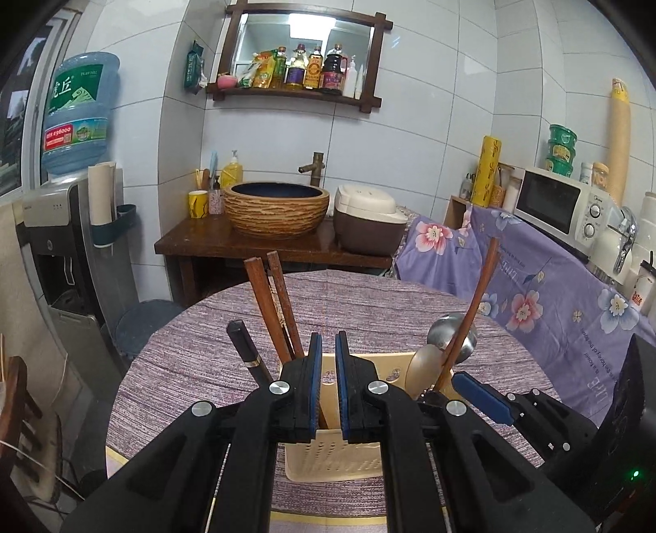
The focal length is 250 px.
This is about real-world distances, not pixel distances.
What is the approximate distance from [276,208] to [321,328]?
41.7cm

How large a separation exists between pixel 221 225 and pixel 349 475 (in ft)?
2.840

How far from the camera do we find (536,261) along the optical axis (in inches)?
25.97

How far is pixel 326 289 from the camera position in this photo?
1.855 feet

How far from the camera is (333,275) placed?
62.6cm

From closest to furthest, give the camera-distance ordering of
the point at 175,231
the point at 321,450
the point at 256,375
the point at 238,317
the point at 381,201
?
1. the point at 256,375
2. the point at 321,450
3. the point at 238,317
4. the point at 381,201
5. the point at 175,231

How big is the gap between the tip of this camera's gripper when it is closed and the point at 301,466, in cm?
14.7

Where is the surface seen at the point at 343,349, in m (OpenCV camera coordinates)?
(0.006, 0.032, 0.106)

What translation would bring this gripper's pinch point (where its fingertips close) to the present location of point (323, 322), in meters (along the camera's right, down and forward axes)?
(-0.009, 0.054, 0.331)

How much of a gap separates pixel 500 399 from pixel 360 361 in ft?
0.379

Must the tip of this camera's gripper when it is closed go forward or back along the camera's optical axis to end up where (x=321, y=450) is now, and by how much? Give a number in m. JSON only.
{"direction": "forward", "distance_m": 0.022}

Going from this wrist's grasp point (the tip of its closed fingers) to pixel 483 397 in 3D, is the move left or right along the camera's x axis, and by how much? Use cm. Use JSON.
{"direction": "right", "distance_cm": 10.7}

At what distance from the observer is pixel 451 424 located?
0.197 ft

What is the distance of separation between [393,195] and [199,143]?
955 millimetres

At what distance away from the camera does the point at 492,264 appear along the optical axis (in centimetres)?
16.8

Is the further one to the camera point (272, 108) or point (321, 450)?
point (272, 108)

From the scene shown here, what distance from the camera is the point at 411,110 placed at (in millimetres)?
970

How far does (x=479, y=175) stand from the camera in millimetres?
972

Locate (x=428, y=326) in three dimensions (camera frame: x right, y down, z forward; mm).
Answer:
(207, 107, 487)

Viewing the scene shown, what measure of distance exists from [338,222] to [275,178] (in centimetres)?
48.7

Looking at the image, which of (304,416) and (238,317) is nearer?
(304,416)

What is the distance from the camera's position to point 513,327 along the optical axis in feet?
2.241

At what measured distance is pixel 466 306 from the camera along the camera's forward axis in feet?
1.836

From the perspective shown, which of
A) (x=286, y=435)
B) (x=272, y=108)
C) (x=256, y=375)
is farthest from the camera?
(x=272, y=108)

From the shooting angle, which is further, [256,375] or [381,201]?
[381,201]

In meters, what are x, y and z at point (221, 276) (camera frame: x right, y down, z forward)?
(-0.451, 0.006, 0.992)

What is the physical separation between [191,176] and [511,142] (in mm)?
1537
